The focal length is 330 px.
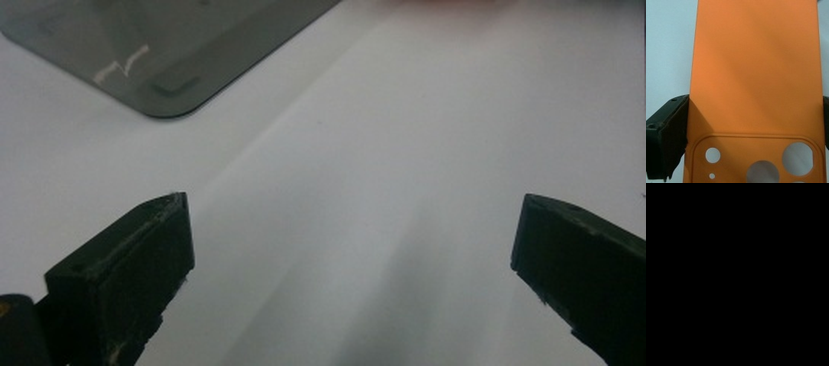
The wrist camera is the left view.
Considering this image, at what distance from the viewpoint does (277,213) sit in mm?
157

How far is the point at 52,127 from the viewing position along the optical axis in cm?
17.7

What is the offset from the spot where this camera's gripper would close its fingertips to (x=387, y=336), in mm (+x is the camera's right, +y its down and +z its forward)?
(16, 52, 16)

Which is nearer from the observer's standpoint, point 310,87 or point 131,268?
point 131,268

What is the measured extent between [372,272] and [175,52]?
0.190 meters

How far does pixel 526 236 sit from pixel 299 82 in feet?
0.546

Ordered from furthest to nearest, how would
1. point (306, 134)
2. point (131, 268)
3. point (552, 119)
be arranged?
point (552, 119), point (306, 134), point (131, 268)

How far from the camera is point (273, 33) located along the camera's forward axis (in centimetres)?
24.4

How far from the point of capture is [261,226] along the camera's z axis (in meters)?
0.152

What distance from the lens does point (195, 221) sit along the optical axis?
151 millimetres

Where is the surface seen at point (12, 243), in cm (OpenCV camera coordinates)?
(-13.1, 2.5, 13.9)

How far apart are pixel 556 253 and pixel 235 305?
110mm

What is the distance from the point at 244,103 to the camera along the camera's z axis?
0.654ft

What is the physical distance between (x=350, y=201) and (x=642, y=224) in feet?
0.494

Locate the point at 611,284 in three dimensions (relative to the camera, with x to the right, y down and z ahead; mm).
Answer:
(56, 20, 64)

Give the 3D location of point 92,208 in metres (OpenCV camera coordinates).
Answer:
(-0.106, 0.011, 0.151)

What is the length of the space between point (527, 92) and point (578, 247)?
195 millimetres

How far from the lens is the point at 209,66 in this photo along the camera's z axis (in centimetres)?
21.3

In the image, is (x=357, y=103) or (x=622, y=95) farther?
(x=622, y=95)

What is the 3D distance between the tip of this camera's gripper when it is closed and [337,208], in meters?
0.048

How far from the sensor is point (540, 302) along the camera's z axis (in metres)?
0.141

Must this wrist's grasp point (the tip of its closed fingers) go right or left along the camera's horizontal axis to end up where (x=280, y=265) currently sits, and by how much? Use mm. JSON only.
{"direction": "left", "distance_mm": 28}

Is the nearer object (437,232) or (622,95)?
(437,232)

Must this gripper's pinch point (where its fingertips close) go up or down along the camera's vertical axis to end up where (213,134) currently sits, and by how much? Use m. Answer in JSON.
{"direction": "up", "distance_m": 0.034}

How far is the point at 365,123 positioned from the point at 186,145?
10.1 cm

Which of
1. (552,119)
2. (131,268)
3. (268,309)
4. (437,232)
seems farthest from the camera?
(552,119)

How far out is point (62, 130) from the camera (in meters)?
0.176
